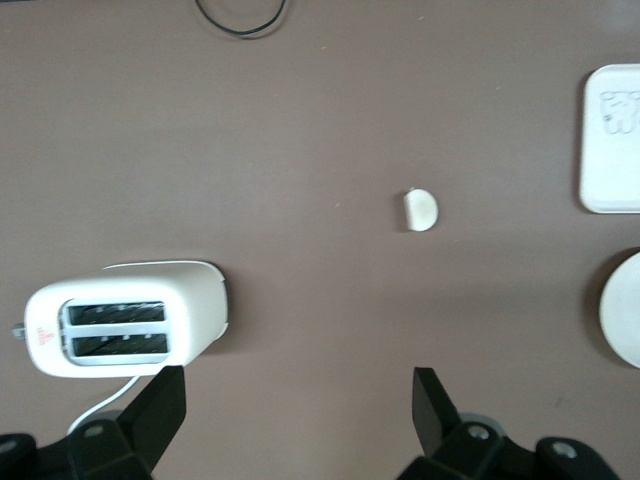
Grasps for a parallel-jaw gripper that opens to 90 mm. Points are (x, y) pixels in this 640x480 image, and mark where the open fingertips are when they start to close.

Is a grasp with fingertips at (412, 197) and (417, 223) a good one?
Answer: No

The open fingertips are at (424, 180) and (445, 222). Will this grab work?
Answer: No

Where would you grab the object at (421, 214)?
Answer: [[400, 214], [440, 204]]

